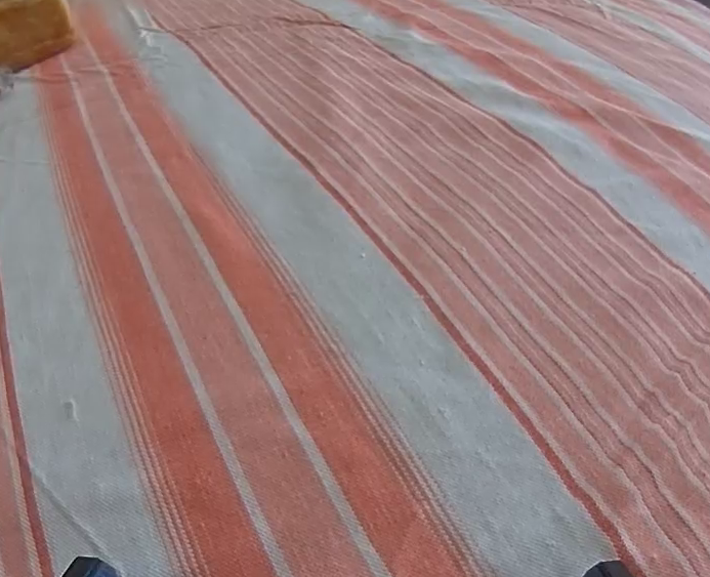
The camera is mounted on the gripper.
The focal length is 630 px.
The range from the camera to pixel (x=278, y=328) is 161 mm.
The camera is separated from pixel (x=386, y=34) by 316 mm.
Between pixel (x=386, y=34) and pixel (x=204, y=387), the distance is 238 mm.
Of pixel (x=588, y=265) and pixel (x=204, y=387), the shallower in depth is pixel (x=204, y=387).
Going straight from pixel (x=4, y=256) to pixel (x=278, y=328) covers 103 mm.
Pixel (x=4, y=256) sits 187 mm from the camera.
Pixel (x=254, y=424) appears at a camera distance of 139 mm.
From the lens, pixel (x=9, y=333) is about 161 mm away.
